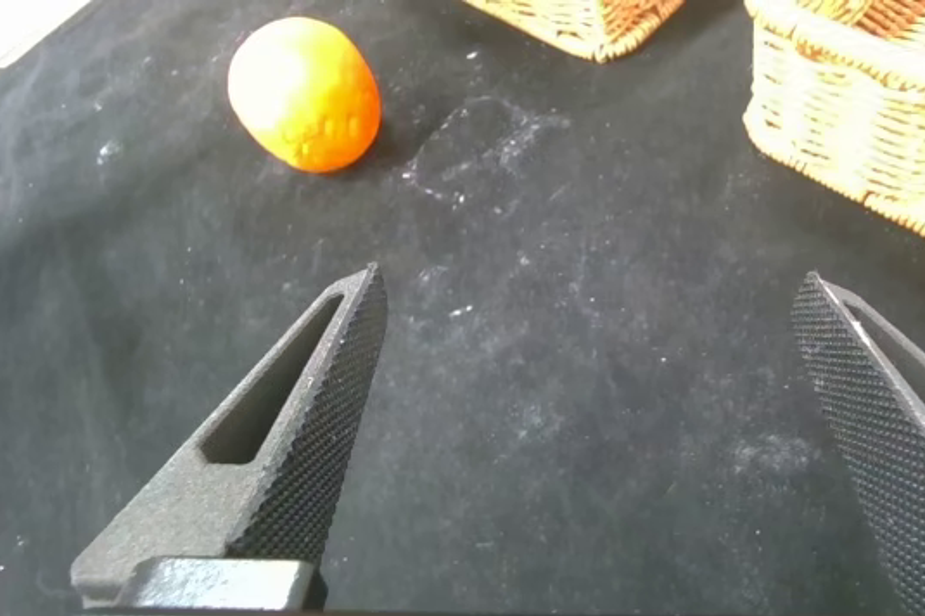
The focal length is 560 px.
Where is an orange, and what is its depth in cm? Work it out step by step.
Pixel: (303, 89)
Edge pixels: (259, 141), (353, 47)
Size in the image = sqrt((353 - 259)^2 + (141 - 47)^2) = 133 px
Physical size: about 7.0 cm
Depth = focal length * physical size / size in the image = 560 * 7.0 / 133 = 29.5 cm
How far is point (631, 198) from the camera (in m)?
0.255
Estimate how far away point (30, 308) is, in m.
0.359
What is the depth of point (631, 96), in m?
0.284
